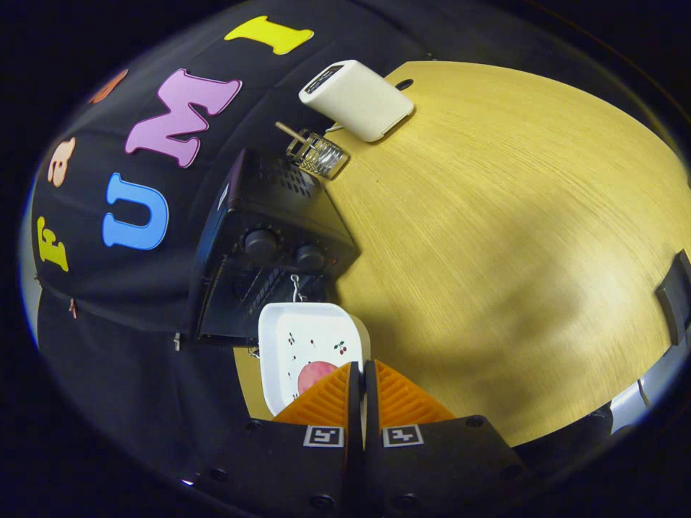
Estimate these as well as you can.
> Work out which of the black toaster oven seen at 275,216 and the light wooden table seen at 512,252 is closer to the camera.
The light wooden table is closer to the camera.
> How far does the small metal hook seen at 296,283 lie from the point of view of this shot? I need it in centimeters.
Roughly 33.0 cm.
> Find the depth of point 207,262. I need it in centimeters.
Its depth is about 24.8 cm.
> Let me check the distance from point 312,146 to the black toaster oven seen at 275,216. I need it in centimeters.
The distance is about 27.3 cm.
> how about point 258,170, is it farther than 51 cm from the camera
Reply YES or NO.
NO
